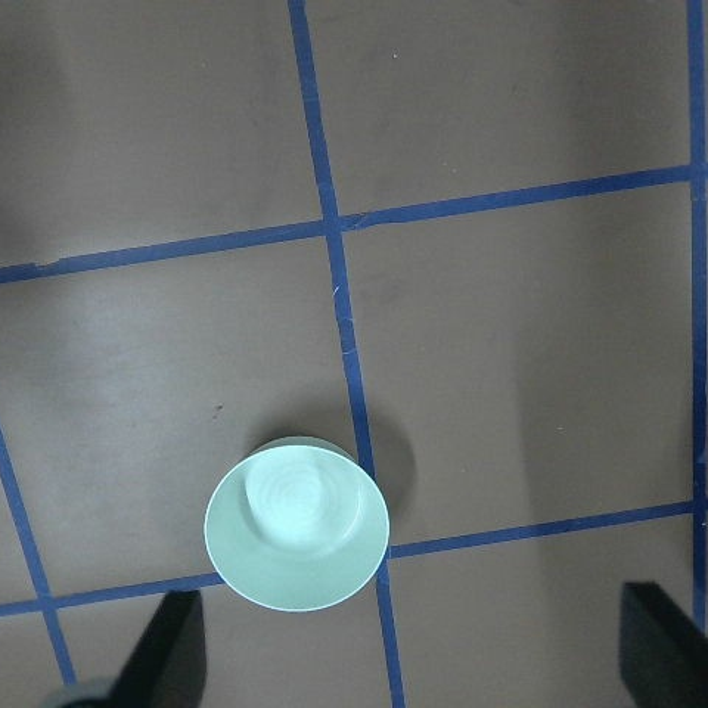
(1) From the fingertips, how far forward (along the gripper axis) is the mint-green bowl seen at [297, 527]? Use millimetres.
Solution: 325 millimetres
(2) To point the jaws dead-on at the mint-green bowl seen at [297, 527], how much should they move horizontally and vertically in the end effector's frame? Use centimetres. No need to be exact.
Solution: left: 6 centimetres / down: 10 centimetres
